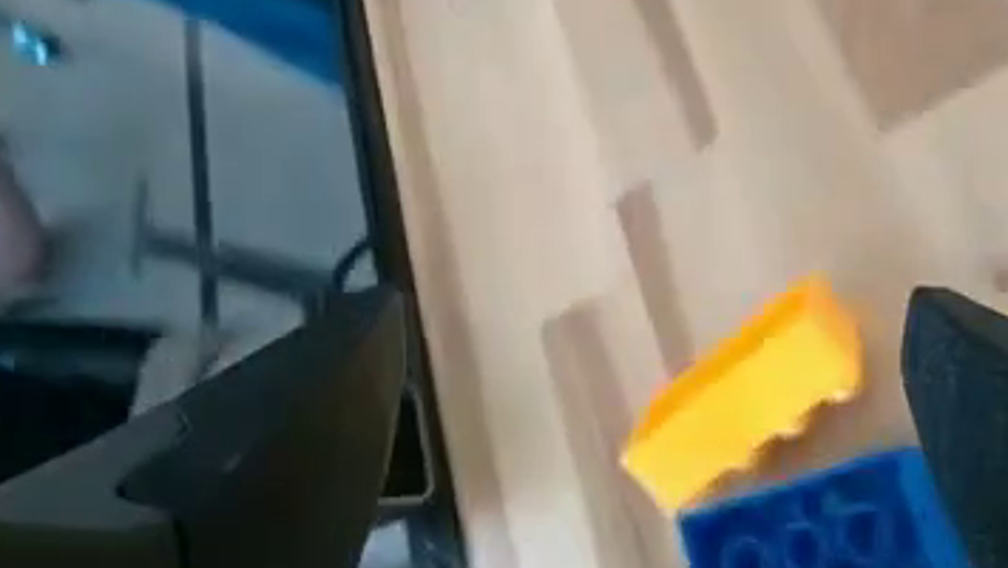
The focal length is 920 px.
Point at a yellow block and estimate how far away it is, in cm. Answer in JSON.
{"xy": [782, 367], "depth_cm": 22.6}
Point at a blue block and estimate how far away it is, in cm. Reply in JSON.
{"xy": [833, 546], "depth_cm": 21.6}
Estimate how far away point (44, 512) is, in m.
0.056
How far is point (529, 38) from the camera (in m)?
0.354
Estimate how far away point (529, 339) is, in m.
0.322
